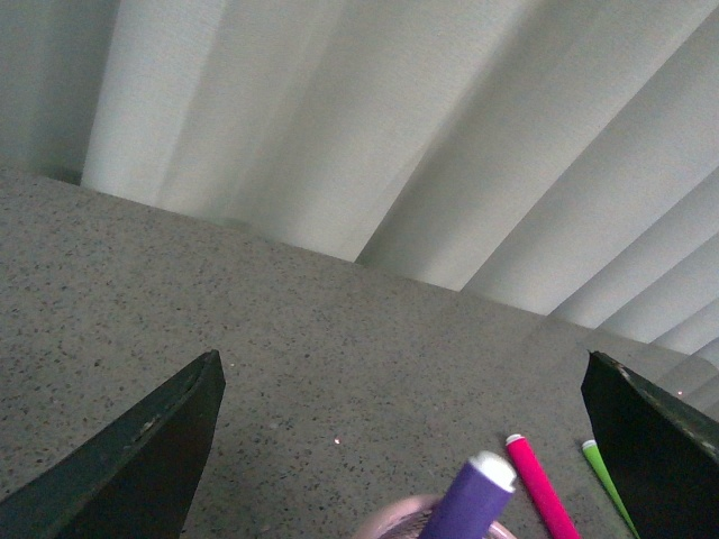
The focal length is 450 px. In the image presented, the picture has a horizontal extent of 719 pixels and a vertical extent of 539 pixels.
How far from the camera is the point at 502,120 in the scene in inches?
15.70

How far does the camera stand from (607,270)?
572 millimetres

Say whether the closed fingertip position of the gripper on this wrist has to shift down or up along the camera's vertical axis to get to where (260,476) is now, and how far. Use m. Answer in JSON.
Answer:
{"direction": "down", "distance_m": 0.079}

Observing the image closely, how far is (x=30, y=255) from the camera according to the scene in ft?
0.82

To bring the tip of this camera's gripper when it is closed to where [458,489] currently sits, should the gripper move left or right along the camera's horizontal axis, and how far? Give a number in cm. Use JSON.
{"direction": "right", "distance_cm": 1.8}

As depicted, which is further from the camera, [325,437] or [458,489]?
[325,437]

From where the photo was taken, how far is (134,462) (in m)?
0.07

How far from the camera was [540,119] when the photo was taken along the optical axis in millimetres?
388

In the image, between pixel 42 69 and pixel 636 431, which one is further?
pixel 42 69

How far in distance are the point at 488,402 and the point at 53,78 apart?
0.39 meters

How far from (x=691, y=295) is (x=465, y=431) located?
1.864 ft

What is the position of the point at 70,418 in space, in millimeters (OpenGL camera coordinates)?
(-128, -63, -197)

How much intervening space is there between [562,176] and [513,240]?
85mm

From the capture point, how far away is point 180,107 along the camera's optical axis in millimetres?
288

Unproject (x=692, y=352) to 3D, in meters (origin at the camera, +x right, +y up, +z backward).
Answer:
(0.627, -0.142, -0.834)

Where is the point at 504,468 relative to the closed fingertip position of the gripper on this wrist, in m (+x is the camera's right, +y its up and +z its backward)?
(0.030, -0.029, -0.016)

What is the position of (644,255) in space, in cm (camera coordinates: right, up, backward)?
(36.6, 2.7, -57.0)

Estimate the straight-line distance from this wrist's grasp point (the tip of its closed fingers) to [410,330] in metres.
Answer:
0.29

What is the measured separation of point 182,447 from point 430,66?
0.31 metres

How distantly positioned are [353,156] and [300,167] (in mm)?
45

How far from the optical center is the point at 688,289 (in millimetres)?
670

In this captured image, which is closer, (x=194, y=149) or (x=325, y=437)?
(x=325, y=437)

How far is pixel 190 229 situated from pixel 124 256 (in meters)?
0.06

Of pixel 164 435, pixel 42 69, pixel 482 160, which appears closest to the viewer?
pixel 164 435

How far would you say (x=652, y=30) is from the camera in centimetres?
34.4

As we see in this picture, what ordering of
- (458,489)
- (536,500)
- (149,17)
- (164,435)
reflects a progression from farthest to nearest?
1. (536,500)
2. (149,17)
3. (458,489)
4. (164,435)

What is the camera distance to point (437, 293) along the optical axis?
1.545ft
